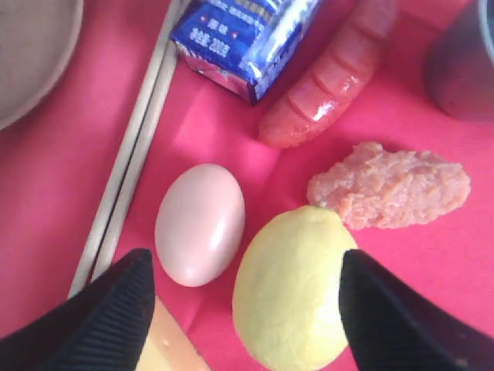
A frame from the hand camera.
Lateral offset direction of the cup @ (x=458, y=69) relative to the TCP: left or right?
right

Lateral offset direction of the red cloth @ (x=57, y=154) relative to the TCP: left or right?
left

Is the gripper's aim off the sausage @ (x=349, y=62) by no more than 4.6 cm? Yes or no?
No.

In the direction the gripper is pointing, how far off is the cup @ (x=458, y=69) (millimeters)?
60

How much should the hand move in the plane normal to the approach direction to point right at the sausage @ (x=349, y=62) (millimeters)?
48 to the right, then 58 up

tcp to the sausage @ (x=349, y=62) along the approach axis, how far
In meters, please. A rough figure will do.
0.09

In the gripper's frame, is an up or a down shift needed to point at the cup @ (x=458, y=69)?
up

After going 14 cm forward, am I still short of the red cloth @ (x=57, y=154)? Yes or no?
No.

